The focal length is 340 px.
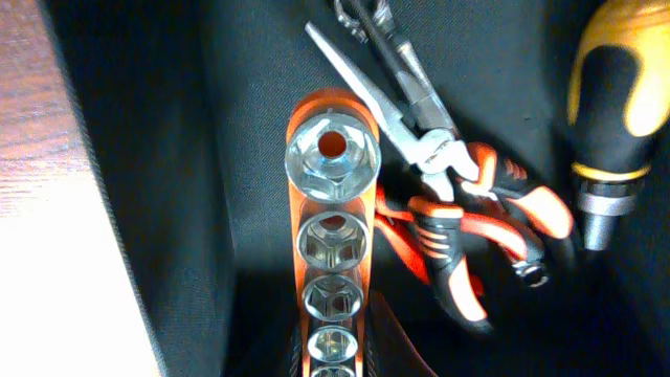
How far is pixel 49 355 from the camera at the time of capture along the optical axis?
0.655 ft

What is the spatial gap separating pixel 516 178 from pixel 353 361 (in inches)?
3.68

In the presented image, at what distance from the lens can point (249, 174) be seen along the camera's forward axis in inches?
6.07

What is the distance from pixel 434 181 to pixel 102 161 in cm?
10.1

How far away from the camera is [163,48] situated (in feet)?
0.322

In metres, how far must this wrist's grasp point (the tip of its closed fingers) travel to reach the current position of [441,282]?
0.062

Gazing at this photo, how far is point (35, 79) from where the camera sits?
0.136m

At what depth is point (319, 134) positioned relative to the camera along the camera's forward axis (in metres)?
0.065

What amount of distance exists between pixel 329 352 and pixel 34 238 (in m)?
0.171

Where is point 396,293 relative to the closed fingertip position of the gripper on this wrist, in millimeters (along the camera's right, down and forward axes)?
(34, 23, 90)

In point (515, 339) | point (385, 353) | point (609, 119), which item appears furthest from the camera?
point (515, 339)

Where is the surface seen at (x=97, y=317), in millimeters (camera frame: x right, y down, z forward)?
(-134, 72, 188)

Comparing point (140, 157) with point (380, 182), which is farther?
point (380, 182)

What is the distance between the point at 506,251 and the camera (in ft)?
0.540

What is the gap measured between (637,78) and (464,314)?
0.107m

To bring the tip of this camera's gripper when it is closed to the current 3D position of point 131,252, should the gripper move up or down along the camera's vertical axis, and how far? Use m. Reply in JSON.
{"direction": "up", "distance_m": 0.019}

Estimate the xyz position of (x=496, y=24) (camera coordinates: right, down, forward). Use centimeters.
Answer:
(6.2, -6.4, 13.1)

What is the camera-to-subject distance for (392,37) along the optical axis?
117 mm

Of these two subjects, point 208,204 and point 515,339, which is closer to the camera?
point 208,204

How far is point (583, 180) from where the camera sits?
14.4 centimetres

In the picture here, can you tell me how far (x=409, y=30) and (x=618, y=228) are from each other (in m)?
0.141

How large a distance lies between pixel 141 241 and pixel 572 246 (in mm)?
174

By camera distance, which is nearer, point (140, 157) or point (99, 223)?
point (140, 157)

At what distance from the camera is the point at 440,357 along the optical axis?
17.1 cm

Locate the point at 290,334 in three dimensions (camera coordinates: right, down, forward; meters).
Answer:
(-0.009, 0.029, 0.069)

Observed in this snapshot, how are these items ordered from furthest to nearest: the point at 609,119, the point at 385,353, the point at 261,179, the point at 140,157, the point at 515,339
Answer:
the point at 515,339 > the point at 261,179 > the point at 609,119 > the point at 140,157 > the point at 385,353

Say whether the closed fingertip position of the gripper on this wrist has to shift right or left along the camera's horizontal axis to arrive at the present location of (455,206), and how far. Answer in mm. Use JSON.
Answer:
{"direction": "right", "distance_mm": 47}
